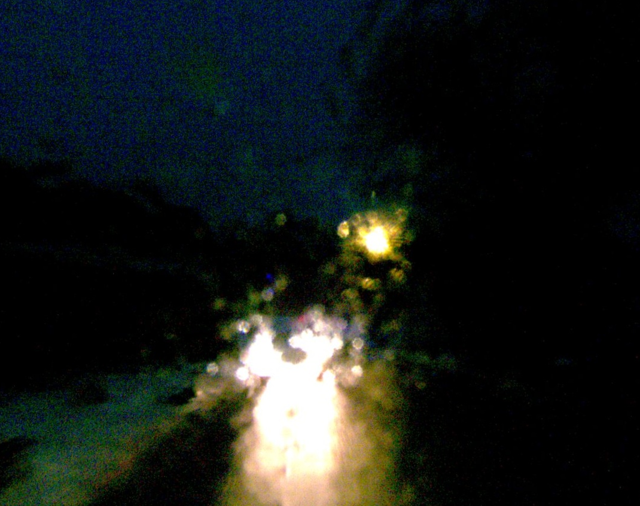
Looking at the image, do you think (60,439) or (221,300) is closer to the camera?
(60,439)

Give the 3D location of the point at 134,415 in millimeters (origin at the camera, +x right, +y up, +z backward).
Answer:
(-3358, -2917, -9450)

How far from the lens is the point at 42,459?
628 cm

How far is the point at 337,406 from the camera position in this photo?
8.90 meters

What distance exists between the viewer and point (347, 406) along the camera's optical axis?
8.85 m

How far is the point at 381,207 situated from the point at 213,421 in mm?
6743

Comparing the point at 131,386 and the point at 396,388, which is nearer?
the point at 396,388

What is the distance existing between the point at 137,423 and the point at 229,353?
2050cm

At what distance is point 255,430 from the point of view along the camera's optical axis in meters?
8.67

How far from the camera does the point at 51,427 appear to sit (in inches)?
327

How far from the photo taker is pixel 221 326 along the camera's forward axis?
2881 cm

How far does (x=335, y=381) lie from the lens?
1273 centimetres

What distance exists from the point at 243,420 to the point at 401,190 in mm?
6606

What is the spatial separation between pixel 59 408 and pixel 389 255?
58.3ft

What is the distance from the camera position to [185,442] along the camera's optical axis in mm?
7817

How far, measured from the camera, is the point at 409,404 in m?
9.22

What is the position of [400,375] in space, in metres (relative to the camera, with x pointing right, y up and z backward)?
(2.17, -3.28, -14.45)

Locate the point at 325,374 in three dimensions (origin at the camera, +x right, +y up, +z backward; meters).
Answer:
(0.17, -3.35, -14.86)

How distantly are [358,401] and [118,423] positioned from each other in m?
4.15

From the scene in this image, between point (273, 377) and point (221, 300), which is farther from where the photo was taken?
point (221, 300)

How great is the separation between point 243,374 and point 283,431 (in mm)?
10295

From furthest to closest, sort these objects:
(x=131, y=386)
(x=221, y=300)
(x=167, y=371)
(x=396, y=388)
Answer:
(x=221, y=300), (x=167, y=371), (x=131, y=386), (x=396, y=388)

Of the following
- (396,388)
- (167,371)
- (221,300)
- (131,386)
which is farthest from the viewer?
(221,300)
